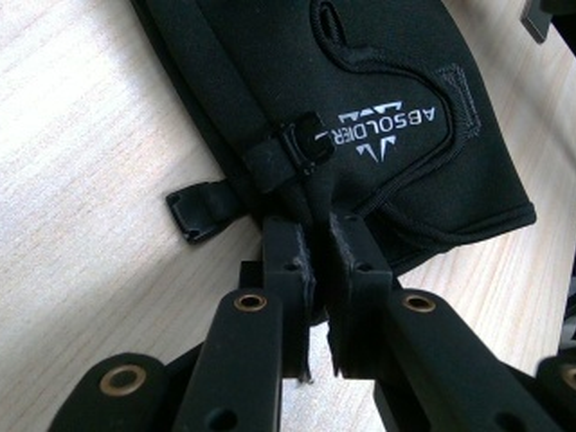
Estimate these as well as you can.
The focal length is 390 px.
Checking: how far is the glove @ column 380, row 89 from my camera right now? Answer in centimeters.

11.2 centimeters

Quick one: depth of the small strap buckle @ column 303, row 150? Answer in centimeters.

9.3 centimeters

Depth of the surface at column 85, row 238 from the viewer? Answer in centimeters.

9.0 centimeters

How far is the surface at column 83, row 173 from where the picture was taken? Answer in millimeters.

93 millimeters

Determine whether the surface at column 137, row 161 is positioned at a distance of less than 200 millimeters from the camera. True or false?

True

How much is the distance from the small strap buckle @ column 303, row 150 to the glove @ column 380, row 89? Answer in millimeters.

36 millimeters

